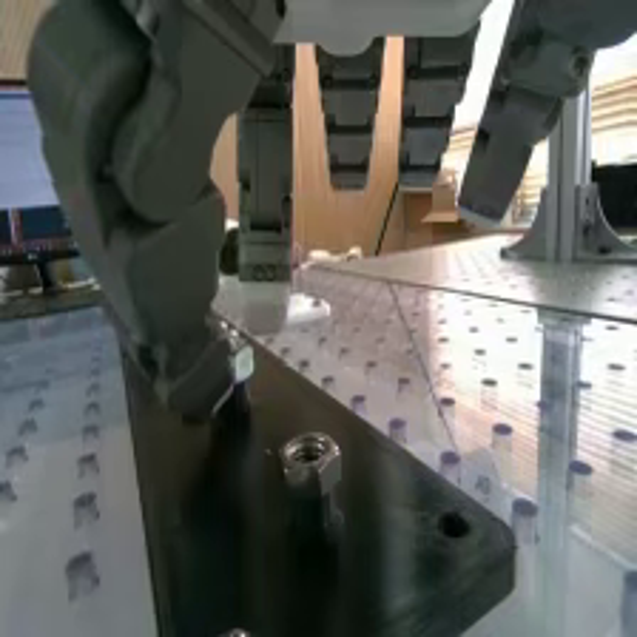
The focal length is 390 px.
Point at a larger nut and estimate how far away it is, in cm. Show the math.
Position in the image: (314, 464)
Edges: (282, 464), (339, 464)
Size in the image = 339 - 282 = 57 px
Physical size ≈ 1.2 cm
Distance = focal length * physical size / size in the image = 390 * 1.2 / 57 = 8.2 cm
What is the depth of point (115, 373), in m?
0.217
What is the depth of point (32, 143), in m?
0.908
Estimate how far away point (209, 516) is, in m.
0.095
